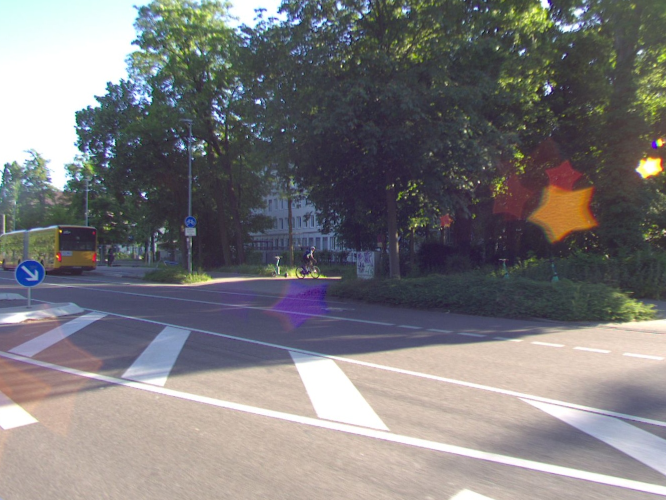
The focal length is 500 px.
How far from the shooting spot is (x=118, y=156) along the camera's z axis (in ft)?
106

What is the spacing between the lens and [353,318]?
1150 cm

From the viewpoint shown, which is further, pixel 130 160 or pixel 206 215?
pixel 206 215

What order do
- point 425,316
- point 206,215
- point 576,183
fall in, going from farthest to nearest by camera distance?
point 206,215 > point 576,183 > point 425,316

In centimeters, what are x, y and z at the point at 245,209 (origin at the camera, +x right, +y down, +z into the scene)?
(-758, -341, 4428)

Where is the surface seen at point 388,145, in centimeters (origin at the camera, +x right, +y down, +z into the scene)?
(151, -271, 1326)

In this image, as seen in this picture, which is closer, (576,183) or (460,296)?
(460,296)

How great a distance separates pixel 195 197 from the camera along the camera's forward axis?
106ft

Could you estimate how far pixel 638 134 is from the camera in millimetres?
17028

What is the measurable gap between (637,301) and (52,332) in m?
12.2

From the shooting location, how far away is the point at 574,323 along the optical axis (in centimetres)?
1068

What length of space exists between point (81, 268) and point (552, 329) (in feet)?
109

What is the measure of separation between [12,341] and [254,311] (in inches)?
208

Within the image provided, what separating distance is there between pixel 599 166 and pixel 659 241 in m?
4.10

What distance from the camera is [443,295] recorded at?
1299 centimetres

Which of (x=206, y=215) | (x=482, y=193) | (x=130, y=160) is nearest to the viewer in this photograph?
(x=482, y=193)

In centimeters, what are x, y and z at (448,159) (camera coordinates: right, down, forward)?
(309, -234, 1308)

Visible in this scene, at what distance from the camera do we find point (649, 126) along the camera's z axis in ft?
54.9

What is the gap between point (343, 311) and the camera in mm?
12959

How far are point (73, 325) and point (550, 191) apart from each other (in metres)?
20.7

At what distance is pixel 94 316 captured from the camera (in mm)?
11722

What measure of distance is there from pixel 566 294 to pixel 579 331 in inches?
85.5

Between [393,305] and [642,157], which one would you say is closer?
[393,305]
